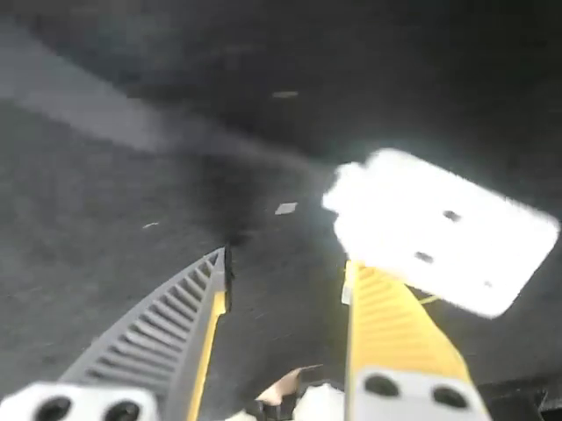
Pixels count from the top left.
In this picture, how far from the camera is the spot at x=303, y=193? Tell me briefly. Depth: 118 millimeters.
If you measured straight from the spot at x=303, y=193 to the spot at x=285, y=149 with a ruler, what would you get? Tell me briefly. Straight line: 16 millimeters.
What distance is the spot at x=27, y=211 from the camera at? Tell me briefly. Estimated at 116 millimeters.
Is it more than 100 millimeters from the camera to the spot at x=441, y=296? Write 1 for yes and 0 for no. 1
